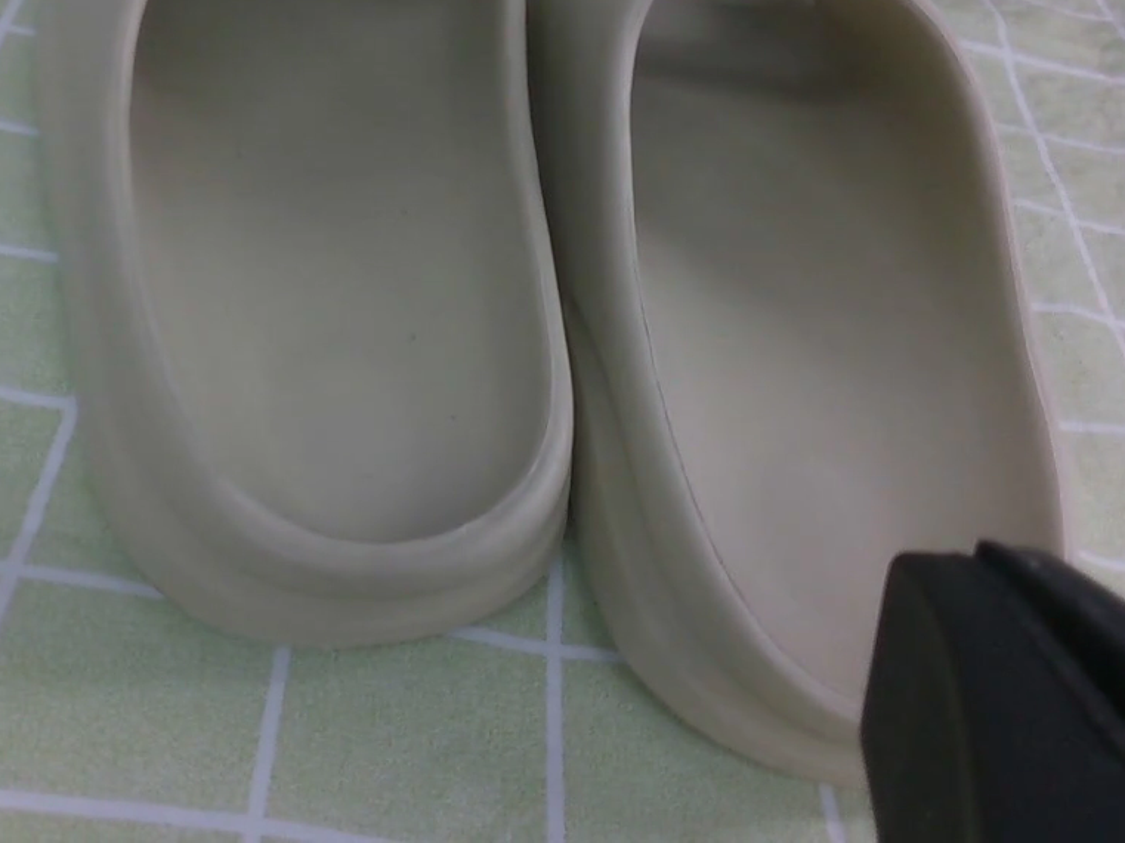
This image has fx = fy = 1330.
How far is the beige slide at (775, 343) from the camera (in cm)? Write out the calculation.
Physical size: about 9.4 cm
Edge pixels: (571, 365), (1027, 317)
Apparent size = sqrt((1027 - 571)^2 + (365 - 317)^2) = 459 px
Depth = focal length * physical size / apparent size = 1330 * 9.4 / 459 = 27.2 cm
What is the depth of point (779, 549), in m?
0.243
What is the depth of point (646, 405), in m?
0.239
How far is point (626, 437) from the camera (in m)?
0.240
